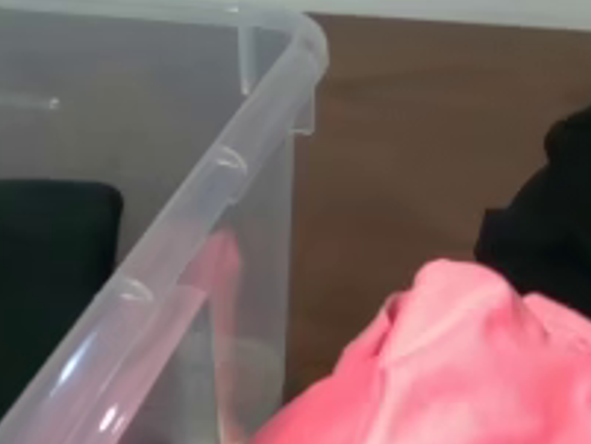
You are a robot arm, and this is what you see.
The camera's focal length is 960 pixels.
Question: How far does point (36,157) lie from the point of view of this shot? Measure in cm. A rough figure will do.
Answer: 33 cm

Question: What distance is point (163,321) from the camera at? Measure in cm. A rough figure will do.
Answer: 21 cm

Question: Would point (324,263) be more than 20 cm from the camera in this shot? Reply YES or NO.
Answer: YES

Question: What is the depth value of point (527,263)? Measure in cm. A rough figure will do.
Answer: 36 cm

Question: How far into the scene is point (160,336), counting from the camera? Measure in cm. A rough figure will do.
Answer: 21 cm

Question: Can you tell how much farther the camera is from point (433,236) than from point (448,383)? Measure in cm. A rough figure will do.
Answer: 16 cm

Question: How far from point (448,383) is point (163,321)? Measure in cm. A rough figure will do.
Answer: 9 cm

